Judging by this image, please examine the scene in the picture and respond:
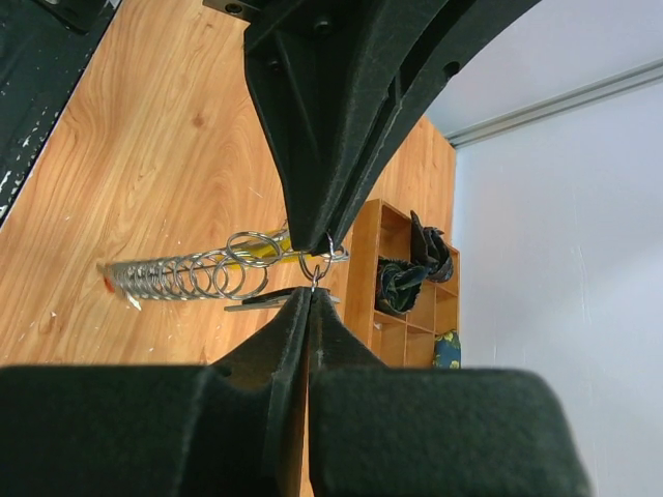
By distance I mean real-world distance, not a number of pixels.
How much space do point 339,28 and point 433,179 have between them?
0.769 meters

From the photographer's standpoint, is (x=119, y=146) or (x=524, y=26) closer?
(x=119, y=146)

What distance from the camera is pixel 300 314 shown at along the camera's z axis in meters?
0.115

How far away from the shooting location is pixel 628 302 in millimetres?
636

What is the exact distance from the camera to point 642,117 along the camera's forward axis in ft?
2.400

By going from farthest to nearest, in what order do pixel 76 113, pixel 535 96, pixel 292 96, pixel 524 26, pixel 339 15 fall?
pixel 535 96 → pixel 524 26 → pixel 76 113 → pixel 292 96 → pixel 339 15

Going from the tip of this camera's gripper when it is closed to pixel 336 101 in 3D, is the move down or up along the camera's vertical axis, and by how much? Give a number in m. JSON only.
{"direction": "up", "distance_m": 0.067}

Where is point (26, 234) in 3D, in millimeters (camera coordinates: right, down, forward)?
(-244, -9, 322)

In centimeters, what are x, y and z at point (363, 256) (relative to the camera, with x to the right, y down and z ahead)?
(5.2, 1.6, 60.1)

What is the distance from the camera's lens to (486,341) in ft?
2.503

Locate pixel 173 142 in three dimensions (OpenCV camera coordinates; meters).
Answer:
(-0.166, -0.111, 0.431)

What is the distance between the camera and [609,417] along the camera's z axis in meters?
0.595

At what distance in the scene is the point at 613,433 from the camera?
0.584 meters

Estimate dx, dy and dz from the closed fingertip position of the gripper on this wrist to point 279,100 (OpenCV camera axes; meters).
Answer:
(-0.013, -0.075, 0.006)

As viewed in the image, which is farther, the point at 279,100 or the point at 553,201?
the point at 553,201

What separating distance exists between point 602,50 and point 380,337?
66.3 cm

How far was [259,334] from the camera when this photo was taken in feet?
0.325

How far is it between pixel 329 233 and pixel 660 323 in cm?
67.9

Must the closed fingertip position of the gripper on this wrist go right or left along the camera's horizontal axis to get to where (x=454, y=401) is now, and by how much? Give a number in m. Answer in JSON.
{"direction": "right", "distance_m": 0.016}

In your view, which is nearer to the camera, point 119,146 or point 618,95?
point 119,146

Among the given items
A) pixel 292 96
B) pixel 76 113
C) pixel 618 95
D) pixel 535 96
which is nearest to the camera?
pixel 292 96

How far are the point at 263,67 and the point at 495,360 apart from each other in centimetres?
72.9

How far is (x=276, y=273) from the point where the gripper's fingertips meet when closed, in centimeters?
36.2

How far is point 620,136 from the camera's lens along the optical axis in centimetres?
74.5

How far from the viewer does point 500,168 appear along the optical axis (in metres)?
0.894

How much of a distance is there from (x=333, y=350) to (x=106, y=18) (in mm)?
453

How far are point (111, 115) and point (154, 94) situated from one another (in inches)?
2.22
